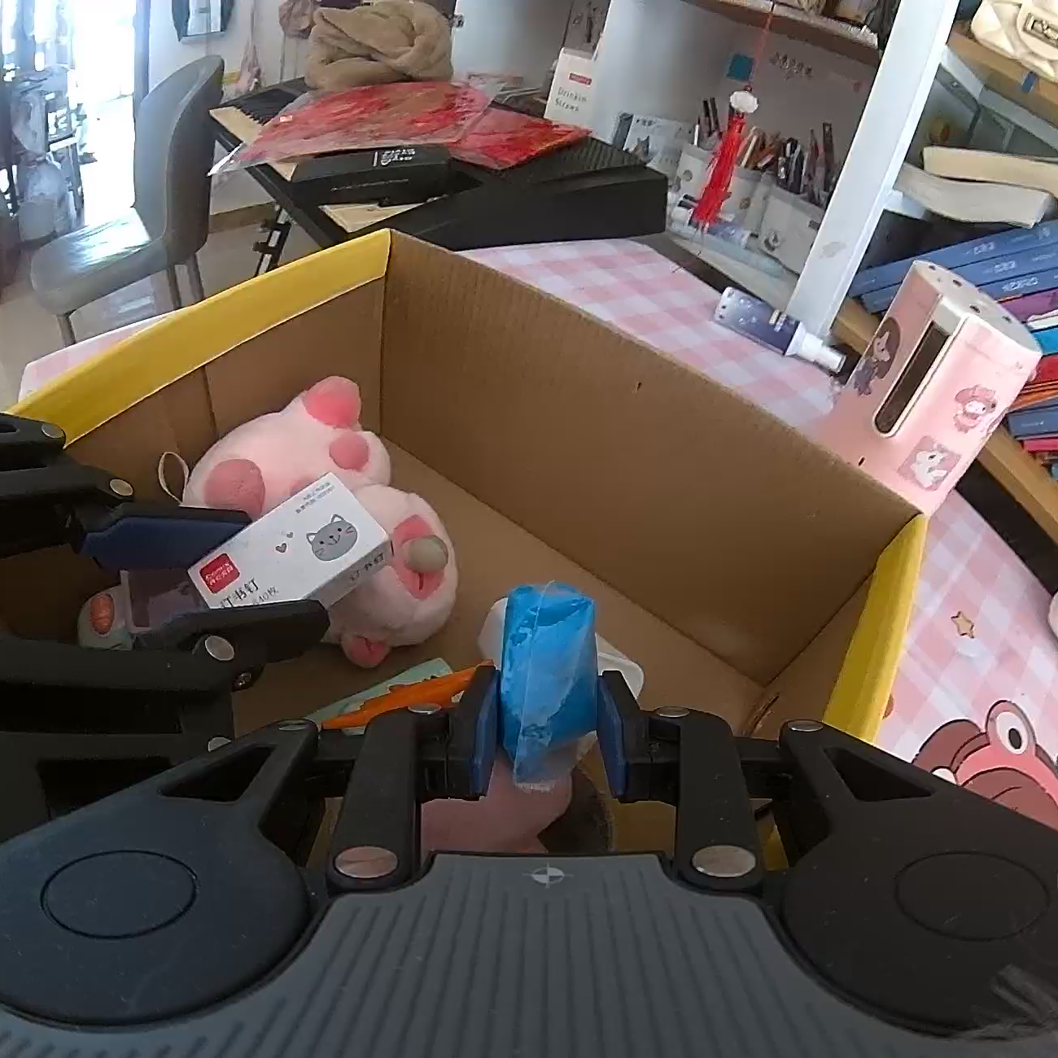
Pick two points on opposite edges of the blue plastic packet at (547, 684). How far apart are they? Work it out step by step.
Real span ≈ 4.6 cm
Endpoints: (546, 782), (550, 582)
Span in pixels = sqrt((550 - 546)^2 + (782 - 582)^2) = 200 px
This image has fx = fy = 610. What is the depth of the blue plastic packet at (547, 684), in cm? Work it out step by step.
Depth = focal length * real span / span in pixels = 610 * 4.6 / 200 = 14.0 cm
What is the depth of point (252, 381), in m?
0.213
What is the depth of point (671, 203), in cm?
62.9
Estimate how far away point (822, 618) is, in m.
0.212
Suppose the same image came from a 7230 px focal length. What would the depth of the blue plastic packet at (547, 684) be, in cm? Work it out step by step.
Depth = focal length * real span / span in pixels = 7230 * 4.6 / 200 = 166.3 cm
